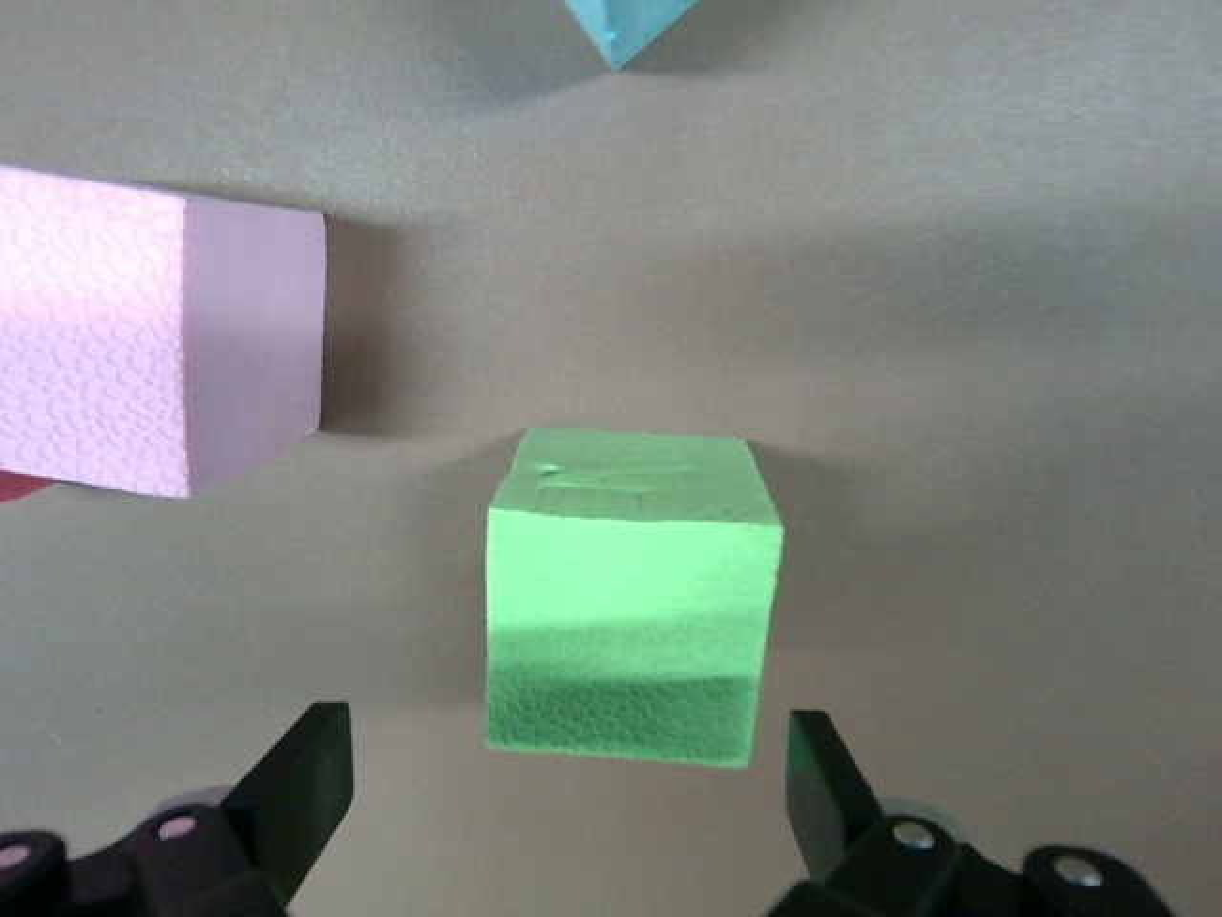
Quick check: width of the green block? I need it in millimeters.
60
